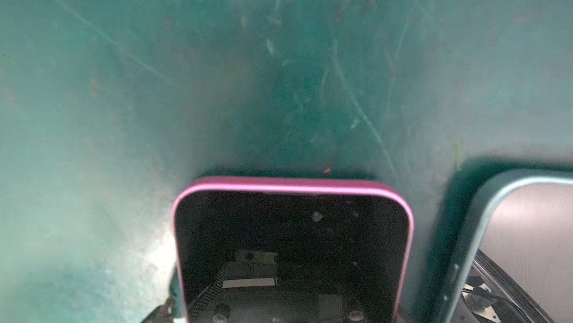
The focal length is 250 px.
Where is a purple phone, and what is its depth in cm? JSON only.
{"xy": [292, 260], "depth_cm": 8.3}
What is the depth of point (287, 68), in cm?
7.4
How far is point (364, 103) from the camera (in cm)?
7.6
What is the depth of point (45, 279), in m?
0.102
